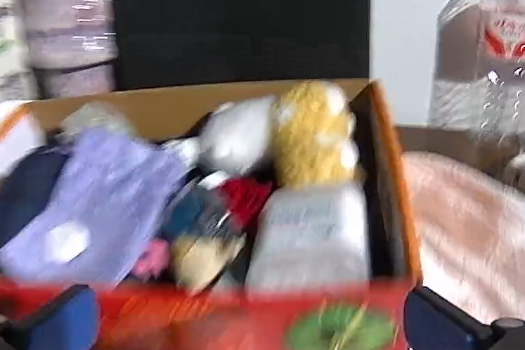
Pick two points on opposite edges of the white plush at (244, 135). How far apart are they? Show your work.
Actual size ≈ 5.4 cm
Endpoints: (201, 132), (271, 138)
Size in pixels = sqrt((271 - 201)^2 + (138 - 132)^2) = 70 px
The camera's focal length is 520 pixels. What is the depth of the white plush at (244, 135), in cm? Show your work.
Distance = focal length * actual size / size in pixels = 520 * 5.4 / 70 = 40.1 cm
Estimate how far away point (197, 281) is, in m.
0.296
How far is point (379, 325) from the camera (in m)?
0.242
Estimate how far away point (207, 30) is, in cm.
48.6
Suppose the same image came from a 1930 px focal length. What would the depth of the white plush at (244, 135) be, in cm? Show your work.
Distance = focal length * actual size / size in pixels = 1930 * 5.4 / 70 = 148.9 cm
